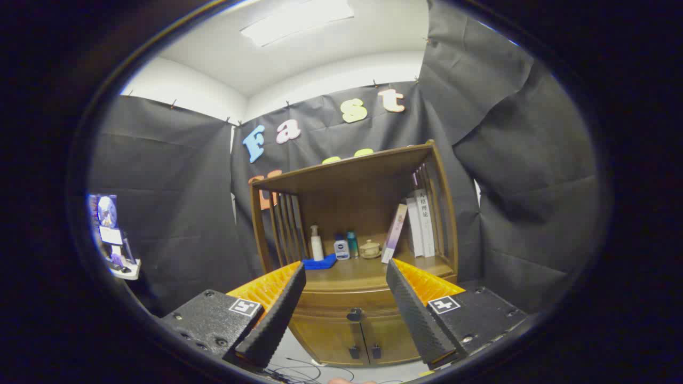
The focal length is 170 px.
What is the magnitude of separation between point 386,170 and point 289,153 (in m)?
0.93

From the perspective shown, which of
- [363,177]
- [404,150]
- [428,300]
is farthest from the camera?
[363,177]

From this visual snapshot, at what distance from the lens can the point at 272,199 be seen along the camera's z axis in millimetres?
610

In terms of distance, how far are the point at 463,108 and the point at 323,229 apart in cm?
117.9

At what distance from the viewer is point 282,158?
4.176 ft

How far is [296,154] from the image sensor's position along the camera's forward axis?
1.25 m

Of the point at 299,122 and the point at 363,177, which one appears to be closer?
the point at 363,177

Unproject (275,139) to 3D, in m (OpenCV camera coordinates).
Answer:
(-0.618, -0.557, 1.340)

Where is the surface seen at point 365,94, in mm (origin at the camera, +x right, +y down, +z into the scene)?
(175, -1034, 1284)

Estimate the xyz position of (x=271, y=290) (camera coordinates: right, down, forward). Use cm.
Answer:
(-5.0, 7.4, 9.0)

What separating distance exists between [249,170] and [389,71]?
6.299 ft

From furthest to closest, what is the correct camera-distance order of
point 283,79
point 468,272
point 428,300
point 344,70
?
point 283,79, point 344,70, point 468,272, point 428,300

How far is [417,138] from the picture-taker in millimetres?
1095

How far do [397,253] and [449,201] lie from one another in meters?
0.40

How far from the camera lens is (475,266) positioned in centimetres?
75.5

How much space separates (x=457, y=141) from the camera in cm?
90.7

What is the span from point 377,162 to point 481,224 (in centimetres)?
85.2

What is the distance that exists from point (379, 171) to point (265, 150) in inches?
45.42

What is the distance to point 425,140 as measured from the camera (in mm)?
1102

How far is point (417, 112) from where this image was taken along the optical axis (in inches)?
43.51

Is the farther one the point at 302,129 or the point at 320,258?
the point at 302,129

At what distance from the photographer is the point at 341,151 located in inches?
47.18
